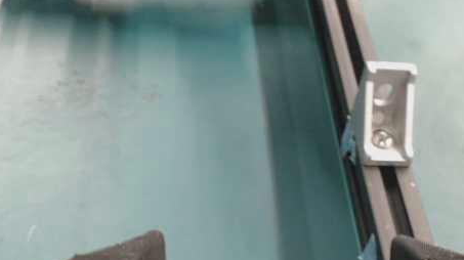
The bracket measures 2.3 centimeters across.
The length of the bracket is about 3.8 centimeters.
The bracket appears at a camera distance of 25.4 centimeters.
